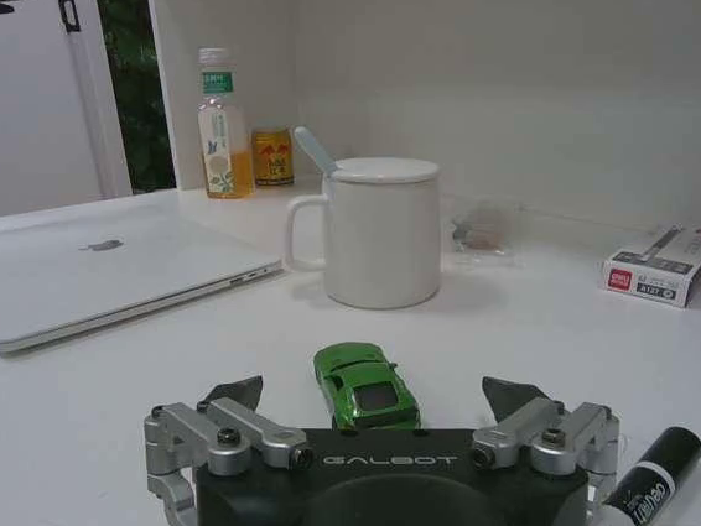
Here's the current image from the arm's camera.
Operator: Next: the spot at pixel x=582, y=379 or the green toy car located at x=365, y=385, which is closer to the camera?
(A) the green toy car located at x=365, y=385
(B) the spot at pixel x=582, y=379
Robot: A
Operator: Estimate the distance from the camera to the mug located at x=384, y=230.
(A) 6.9 cm
(B) 33.0 cm
(C) 15.0 cm
(D) 72.2 cm
Robot: B
Operator: Which is closer to where the photo was taken from, the spot at pixel x=123, y=128 or the spot at pixel x=71, y=329?
(A) the spot at pixel x=123, y=128
(B) the spot at pixel x=71, y=329
Robot: B
Operator: Is the spot at pixel x=373, y=421 less than 40 cm away from where the picture was taken?
(A) Yes
(B) No
Robot: A
